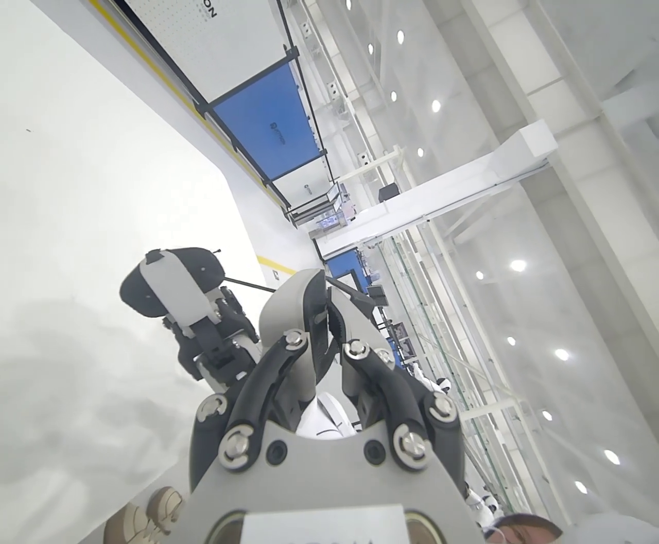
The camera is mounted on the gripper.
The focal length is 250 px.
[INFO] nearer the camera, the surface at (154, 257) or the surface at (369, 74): the surface at (154, 257)
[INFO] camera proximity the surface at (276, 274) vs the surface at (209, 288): the surface at (209, 288)
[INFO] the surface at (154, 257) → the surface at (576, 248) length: 3.60 m
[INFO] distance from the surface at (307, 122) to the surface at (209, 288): 3.02 m
